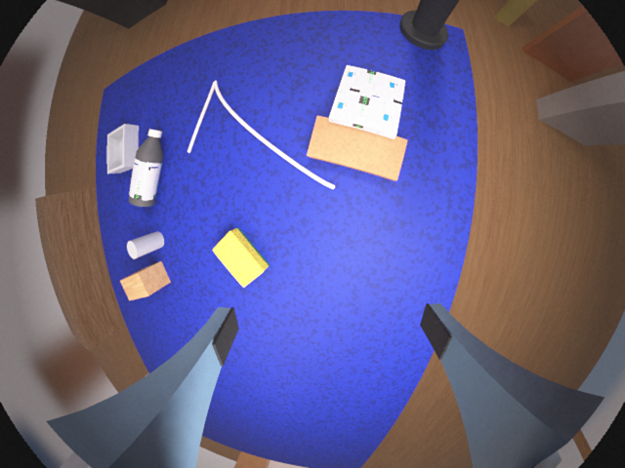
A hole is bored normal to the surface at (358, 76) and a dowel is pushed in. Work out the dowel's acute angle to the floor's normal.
16°
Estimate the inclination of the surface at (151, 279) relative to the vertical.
0°
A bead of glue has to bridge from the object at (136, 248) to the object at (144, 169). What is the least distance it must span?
0.067 metres
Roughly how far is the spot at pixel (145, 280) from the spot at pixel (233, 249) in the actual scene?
0.251 metres
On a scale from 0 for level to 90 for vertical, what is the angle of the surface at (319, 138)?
0°
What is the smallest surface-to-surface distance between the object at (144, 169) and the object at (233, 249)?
0.188 metres
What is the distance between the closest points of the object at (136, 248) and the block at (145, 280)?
0.036 metres
